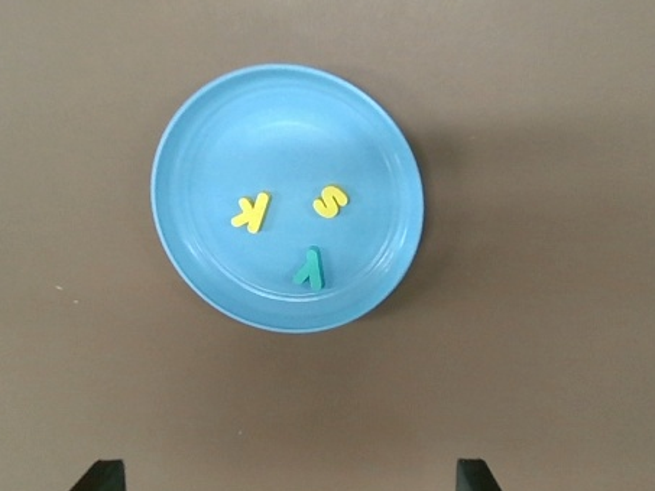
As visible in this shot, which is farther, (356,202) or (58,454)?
(58,454)

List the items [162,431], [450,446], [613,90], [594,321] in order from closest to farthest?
[613,90] < [594,321] < [450,446] < [162,431]

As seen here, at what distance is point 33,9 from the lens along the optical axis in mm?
400

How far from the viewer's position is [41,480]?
1.791ft

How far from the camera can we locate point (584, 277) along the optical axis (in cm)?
41.4

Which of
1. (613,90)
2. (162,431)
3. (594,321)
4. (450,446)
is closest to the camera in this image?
(613,90)

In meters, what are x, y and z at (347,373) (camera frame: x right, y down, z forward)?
(0.017, 0.107, 0.465)

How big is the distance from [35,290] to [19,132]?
135 millimetres

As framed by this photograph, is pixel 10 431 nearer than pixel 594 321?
No

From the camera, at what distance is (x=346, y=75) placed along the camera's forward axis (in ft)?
1.278

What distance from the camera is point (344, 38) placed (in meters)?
0.382

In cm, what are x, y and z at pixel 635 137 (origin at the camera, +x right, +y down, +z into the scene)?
(20.9, -7.3, 37.9)

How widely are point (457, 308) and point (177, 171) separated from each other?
236mm

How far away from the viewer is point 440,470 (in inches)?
19.06

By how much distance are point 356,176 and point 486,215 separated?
0.099 metres

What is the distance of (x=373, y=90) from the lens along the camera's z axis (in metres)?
0.390

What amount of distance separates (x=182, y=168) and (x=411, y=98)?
17.0cm

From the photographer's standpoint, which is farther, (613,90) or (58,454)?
(58,454)

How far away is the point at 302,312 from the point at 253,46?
0.646ft

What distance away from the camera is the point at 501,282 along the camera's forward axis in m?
0.423

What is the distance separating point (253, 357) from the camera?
0.471 meters

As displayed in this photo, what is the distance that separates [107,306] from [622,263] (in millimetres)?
409

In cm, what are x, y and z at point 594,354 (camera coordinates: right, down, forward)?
(20.9, 8.5, 43.3)
